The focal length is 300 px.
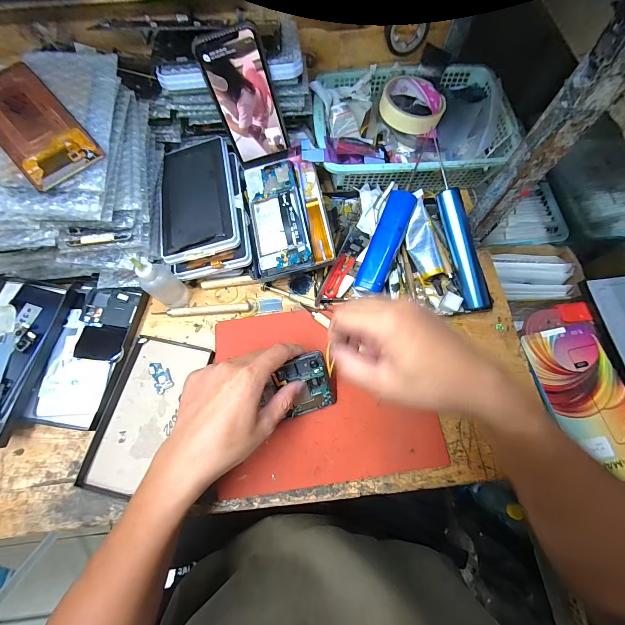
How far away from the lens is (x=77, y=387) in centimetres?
35.9

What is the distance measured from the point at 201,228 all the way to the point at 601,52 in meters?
0.40

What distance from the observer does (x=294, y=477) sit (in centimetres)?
33.0

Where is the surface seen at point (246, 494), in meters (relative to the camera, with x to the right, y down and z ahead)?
(-0.072, 0.199, 0.327)

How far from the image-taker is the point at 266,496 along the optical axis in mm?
328

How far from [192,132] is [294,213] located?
0.22m

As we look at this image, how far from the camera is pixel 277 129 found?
39.6 centimetres

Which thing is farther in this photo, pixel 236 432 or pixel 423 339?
pixel 236 432

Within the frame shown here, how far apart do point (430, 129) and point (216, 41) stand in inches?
11.85

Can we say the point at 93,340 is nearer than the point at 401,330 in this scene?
No

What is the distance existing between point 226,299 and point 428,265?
274 mm

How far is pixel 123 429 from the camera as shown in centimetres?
35.1

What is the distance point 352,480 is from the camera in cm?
32.9

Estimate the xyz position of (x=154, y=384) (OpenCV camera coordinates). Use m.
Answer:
(-0.194, 0.088, 0.367)

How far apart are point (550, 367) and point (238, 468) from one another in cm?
40.3

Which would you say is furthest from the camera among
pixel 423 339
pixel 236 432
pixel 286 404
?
pixel 286 404

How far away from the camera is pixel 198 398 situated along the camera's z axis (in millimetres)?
271

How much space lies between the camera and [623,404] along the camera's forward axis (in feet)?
1.21

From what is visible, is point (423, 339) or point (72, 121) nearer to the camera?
point (423, 339)

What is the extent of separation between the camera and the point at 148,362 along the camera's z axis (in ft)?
1.24

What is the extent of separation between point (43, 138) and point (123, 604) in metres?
0.41

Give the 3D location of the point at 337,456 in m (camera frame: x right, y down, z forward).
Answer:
(0.028, 0.162, 0.335)

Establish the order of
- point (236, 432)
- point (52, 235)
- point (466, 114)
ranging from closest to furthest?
point (236, 432) < point (52, 235) < point (466, 114)
